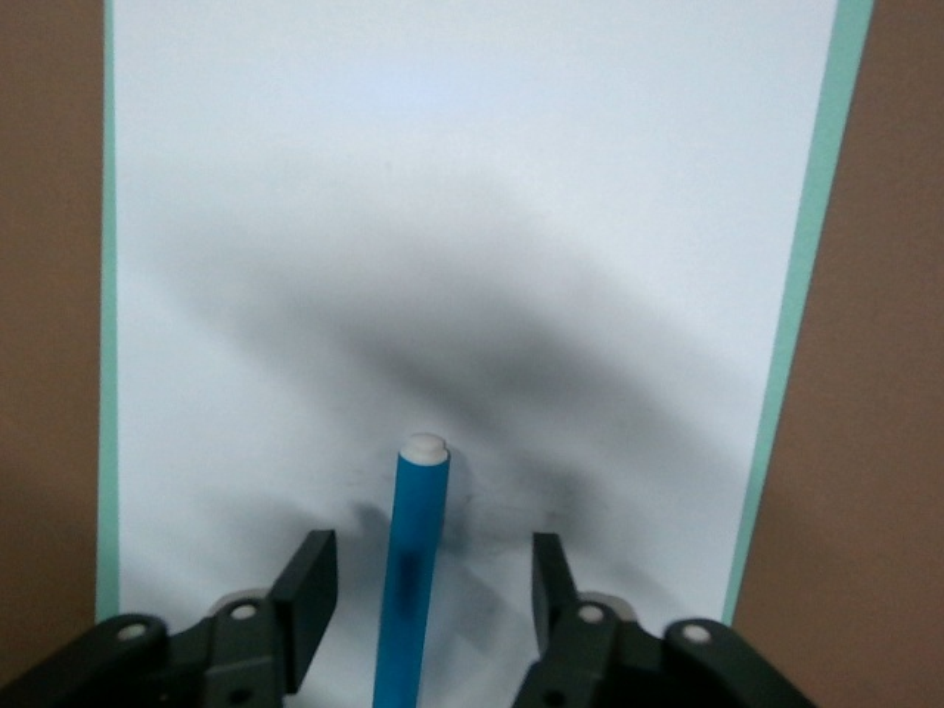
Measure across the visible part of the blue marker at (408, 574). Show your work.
True size: about 1.5 cm
Opposite edges: (386, 572), (433, 577)
Apparent size = sqrt((433 - 386)^2 + (577 - 572)^2) = 47 px
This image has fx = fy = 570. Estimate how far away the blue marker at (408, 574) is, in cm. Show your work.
Distance = focal length * true size / apparent size = 570 * 1.5 / 47 = 18.2 cm
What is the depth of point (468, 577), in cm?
19.4
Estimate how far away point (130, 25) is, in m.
0.172
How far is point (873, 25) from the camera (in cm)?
16.3
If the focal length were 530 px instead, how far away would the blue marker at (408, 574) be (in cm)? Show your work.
Distance = focal length * true size / apparent size = 530 * 1.5 / 47 = 16.9 cm
